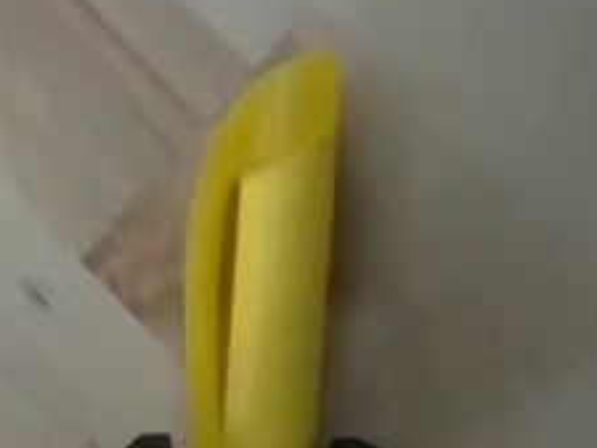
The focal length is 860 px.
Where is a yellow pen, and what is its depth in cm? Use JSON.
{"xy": [266, 173], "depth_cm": 9.4}
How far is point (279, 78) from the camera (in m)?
0.097
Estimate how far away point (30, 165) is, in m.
0.109
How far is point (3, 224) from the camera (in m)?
0.110
